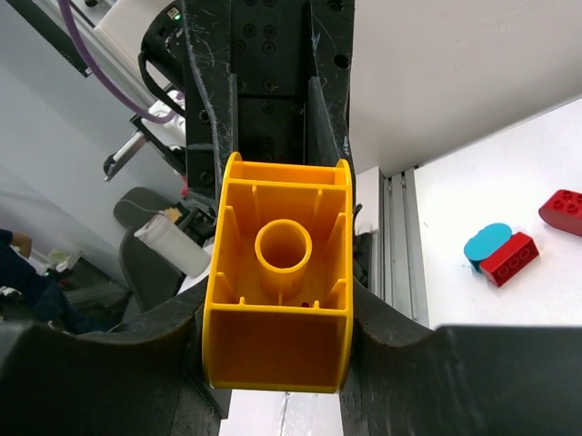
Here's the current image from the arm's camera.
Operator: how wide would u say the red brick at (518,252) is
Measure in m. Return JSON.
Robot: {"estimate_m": 0.037}
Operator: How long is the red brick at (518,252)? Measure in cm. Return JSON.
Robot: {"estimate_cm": 6.6}
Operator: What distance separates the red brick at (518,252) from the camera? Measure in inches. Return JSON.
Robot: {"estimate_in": 16.2}
